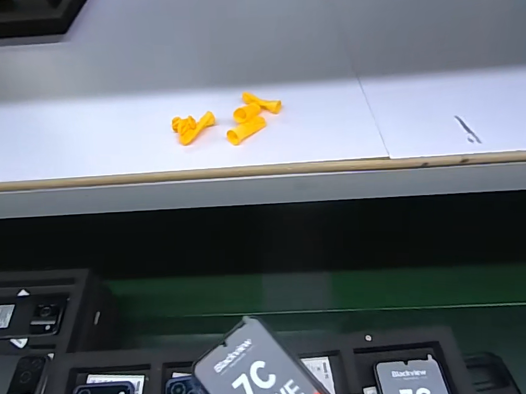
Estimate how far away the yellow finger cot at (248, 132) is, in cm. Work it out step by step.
Opposite edges: (228, 141), (263, 117)
True size ≈ 5.6 cm
Apparent size = sqrt((263 - 228)^2 + (141 - 117)^2) = 42 px
Focal length ≈ 370 px
Distance = focal length * true size / apparent size = 370 * 5.6 / 42 = 49.3 cm
